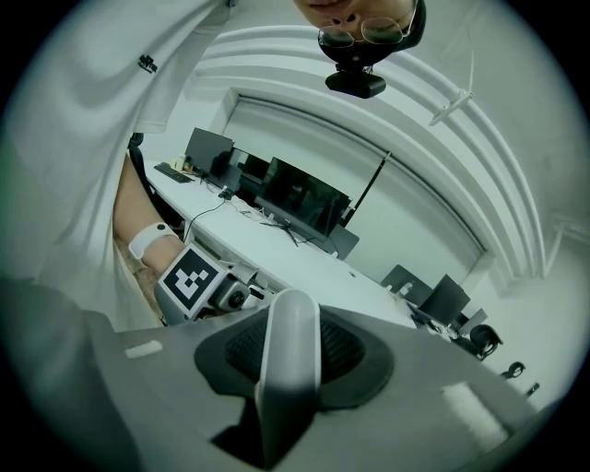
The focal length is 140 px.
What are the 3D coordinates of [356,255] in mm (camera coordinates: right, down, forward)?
(619, 195, 1325)

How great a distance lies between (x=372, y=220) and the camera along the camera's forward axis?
120.6cm

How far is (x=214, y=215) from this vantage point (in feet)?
2.654

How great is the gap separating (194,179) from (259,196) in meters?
0.821

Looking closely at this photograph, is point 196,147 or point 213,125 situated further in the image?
point 213,125

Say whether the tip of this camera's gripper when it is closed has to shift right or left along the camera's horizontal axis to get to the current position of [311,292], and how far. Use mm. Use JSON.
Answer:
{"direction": "right", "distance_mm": 85}

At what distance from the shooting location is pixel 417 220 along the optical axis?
1.084 m

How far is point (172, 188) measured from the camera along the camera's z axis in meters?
0.827

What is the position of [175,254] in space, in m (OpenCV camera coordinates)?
(-0.141, 0.022, 0.135)

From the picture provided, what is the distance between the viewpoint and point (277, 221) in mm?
1146

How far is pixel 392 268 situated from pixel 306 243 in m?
0.969

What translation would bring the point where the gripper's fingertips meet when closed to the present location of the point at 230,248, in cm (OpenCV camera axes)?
(-30.2, 0.5, 53.5)

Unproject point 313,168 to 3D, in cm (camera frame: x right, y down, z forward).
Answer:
(18.2, -64.4, 123.2)

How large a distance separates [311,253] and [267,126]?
135.0 cm

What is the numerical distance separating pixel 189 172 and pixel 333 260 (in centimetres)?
176.2

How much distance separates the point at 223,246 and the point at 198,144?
129.6 centimetres

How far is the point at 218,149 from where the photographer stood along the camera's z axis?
1079 mm

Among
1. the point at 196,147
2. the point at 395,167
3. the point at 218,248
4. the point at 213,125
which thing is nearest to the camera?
the point at 218,248

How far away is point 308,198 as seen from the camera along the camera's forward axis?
912mm

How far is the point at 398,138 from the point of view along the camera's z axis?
80.0 cm

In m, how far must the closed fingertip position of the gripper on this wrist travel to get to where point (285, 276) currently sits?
0.560

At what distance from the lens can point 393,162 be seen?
3.268ft

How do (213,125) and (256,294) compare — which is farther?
(213,125)

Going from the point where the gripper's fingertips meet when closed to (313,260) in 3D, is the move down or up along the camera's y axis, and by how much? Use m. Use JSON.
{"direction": "down", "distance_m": 0.108}

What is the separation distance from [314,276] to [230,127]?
1.849 metres

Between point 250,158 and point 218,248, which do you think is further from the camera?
point 250,158

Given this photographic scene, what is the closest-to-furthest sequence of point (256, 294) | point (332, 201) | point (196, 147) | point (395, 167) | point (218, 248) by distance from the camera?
1. point (256, 294)
2. point (218, 248)
3. point (332, 201)
4. point (395, 167)
5. point (196, 147)
